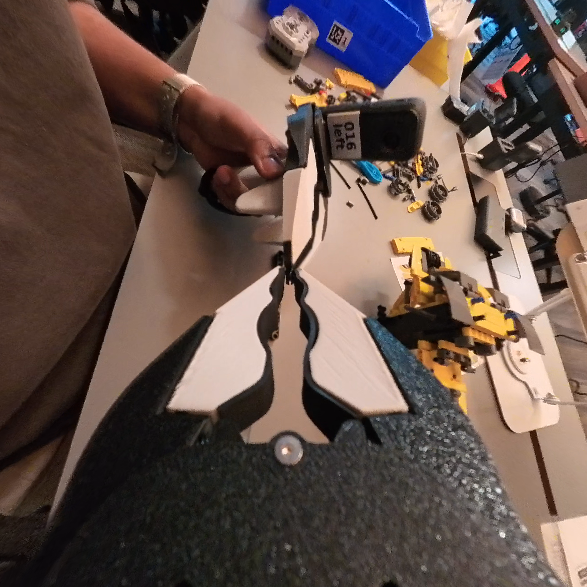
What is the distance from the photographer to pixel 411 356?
0.259 ft

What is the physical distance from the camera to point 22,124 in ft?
0.425

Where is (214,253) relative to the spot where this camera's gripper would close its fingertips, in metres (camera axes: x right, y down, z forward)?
(-0.084, -0.028, 0.108)

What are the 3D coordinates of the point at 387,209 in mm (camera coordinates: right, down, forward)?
(155, -139, 407)

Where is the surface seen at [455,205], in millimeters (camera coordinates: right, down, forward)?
(330, -179, 503)

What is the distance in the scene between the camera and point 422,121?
196 mm

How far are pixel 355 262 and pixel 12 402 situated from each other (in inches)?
13.14

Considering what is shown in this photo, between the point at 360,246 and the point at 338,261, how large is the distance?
0.050m

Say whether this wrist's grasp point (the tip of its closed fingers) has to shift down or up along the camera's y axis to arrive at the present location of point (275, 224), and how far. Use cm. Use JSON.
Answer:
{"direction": "up", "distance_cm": 4.3}

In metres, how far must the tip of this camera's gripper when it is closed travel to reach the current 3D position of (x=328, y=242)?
0.194

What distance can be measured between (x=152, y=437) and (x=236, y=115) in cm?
22.7

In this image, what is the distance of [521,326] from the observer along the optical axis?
9.21 inches

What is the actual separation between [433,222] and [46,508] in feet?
2.038

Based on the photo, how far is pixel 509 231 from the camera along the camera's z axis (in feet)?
1.873

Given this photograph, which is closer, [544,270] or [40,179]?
[40,179]

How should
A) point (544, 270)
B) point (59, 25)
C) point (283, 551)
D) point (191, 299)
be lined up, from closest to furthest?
1. point (283, 551)
2. point (59, 25)
3. point (191, 299)
4. point (544, 270)

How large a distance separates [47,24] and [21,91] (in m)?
0.039

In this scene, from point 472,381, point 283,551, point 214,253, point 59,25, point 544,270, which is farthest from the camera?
point 544,270

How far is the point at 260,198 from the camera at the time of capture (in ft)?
0.586

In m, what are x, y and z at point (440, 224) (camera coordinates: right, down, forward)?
(0.273, -0.129, 0.459)

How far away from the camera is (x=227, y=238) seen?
27.2 cm

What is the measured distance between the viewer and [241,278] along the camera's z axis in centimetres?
26.5

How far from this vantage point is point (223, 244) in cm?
26.8

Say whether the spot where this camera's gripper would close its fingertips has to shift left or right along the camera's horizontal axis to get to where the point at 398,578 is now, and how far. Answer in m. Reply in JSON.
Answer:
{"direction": "right", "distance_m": 0.016}

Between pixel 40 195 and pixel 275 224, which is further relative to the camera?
pixel 275 224

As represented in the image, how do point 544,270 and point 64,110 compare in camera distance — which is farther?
point 544,270

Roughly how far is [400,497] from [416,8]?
78.3 centimetres
